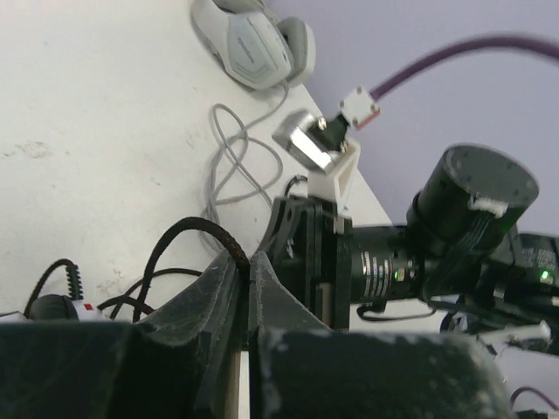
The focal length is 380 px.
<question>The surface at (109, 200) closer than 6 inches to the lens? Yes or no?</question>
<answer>No.</answer>
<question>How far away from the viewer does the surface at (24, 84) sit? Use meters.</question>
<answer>About 0.342 meters.</answer>
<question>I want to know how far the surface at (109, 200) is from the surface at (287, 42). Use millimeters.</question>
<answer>About 389 millimeters.</answer>
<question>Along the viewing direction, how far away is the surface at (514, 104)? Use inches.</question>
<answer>About 24.0 inches.</answer>
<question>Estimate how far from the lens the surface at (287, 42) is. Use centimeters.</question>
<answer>About 59.2 centimeters.</answer>
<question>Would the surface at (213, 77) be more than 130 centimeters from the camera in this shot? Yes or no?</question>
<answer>No.</answer>
